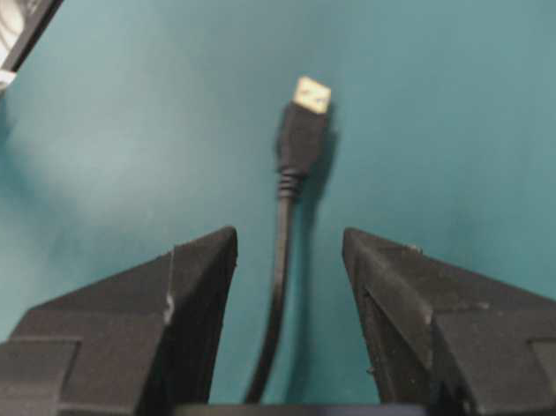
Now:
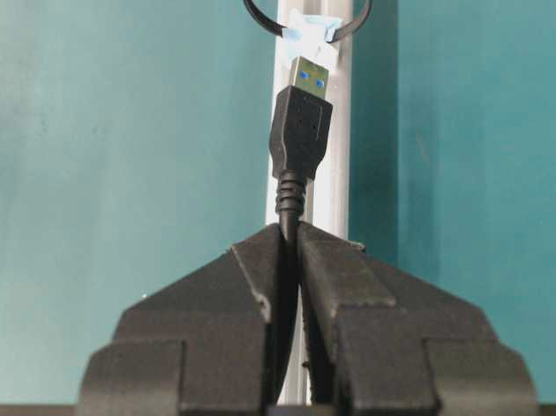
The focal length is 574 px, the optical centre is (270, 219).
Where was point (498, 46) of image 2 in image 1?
out of view
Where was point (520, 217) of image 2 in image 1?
out of view
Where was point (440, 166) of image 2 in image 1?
out of view
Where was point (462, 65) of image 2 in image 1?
out of view
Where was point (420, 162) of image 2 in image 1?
out of view
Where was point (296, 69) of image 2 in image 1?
moved
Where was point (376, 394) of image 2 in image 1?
on the gripper
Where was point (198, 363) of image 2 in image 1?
on the gripper
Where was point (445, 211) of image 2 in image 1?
out of view
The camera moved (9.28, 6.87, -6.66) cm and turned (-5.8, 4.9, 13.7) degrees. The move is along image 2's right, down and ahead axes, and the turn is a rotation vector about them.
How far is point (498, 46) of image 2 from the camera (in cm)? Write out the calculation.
Same point in image 1: out of view, so can't triangulate
Depth ≈ 24.4 cm
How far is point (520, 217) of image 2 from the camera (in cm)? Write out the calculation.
Same point in image 1: out of view, so can't triangulate
Depth ≈ 22.3 cm
